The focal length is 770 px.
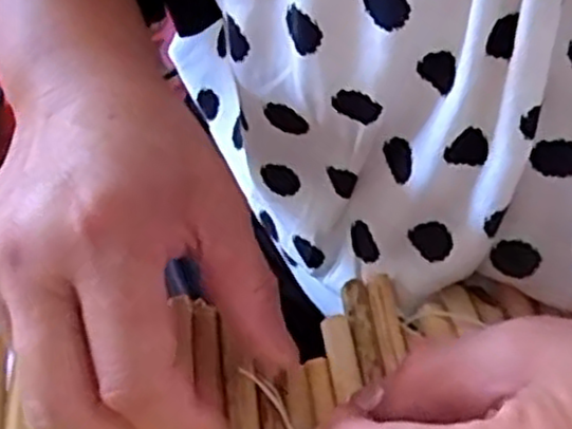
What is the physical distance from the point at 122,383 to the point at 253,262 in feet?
0.193

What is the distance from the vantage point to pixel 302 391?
26.5cm

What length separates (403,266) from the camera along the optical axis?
291 millimetres

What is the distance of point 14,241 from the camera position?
0.700ft

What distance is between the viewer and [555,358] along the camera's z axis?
0.673 ft

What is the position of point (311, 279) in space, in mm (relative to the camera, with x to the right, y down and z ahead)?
(11, 27, 334)

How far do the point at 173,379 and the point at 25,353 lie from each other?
4.0 centimetres

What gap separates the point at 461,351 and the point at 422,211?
63 mm

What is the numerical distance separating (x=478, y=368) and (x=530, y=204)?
2.78 inches

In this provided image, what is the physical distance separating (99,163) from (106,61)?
5.5cm

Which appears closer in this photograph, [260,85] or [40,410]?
[40,410]

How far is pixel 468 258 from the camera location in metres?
0.274

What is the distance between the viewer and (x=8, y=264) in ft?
0.696

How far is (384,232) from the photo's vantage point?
0.293 meters

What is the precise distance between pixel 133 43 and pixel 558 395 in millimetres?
183

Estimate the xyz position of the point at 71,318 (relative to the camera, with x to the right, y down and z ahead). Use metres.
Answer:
(-0.058, 0.027, 0.213)

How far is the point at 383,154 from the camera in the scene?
27.6cm

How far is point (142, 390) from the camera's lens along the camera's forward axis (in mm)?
210

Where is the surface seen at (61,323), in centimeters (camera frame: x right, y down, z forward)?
(-6.0, 2.9, 21.2)
